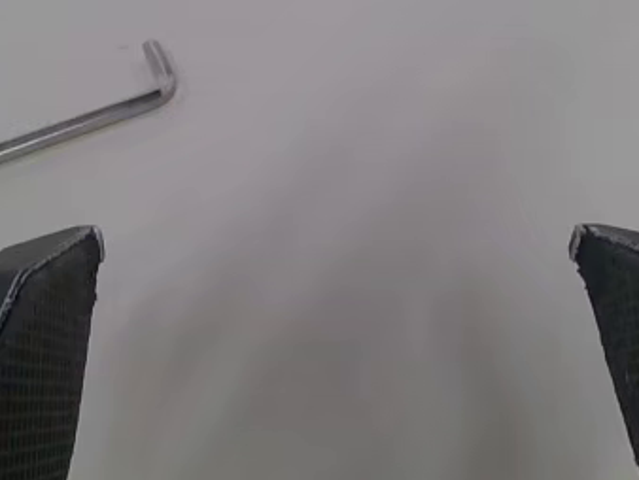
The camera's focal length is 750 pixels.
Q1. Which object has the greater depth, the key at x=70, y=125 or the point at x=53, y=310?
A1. the key at x=70, y=125

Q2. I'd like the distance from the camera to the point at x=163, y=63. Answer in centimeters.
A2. approx. 23.7 cm

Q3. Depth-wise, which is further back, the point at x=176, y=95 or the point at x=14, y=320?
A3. the point at x=176, y=95

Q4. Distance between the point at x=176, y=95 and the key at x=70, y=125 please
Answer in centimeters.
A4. approx. 3.4 cm

